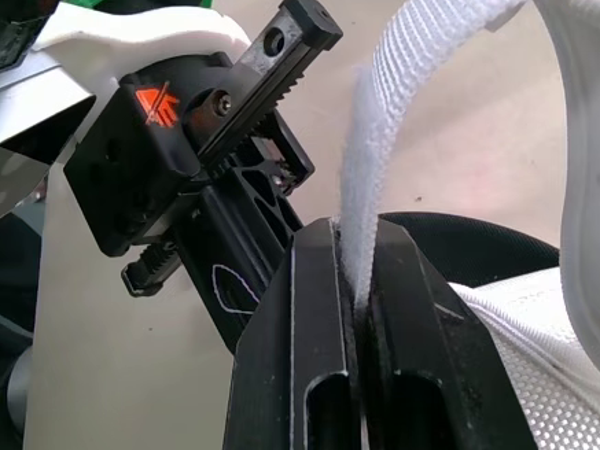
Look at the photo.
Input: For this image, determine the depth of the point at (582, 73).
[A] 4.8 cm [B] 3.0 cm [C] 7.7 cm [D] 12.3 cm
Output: C
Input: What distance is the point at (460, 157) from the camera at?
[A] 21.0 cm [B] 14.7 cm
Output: A
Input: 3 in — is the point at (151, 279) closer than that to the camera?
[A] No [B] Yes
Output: A
